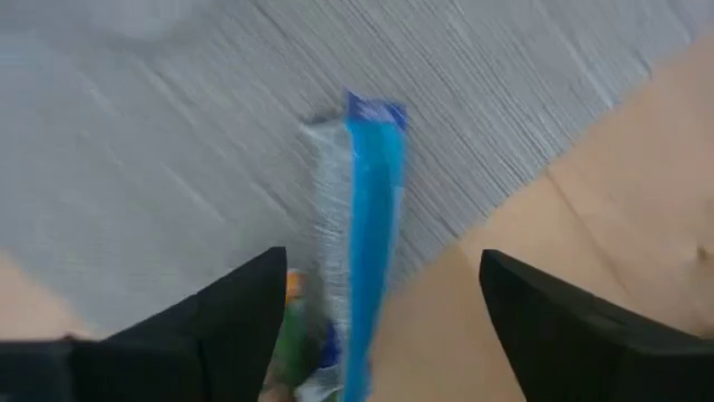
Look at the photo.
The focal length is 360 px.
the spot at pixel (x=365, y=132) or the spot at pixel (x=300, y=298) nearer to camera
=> The spot at pixel (x=365, y=132)
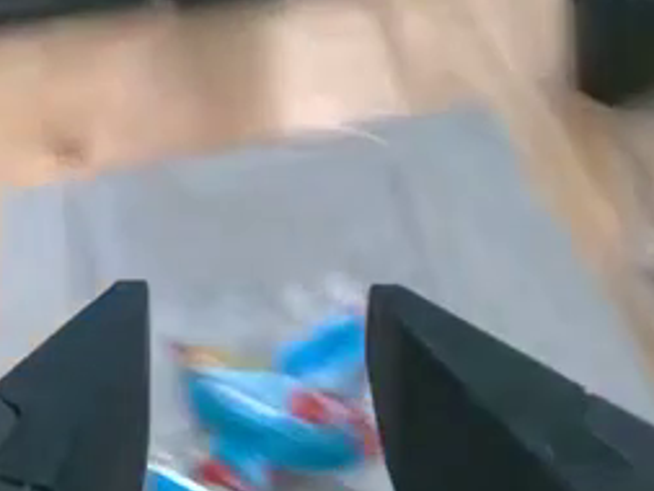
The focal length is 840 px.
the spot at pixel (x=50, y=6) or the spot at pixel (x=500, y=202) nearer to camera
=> The spot at pixel (x=500, y=202)
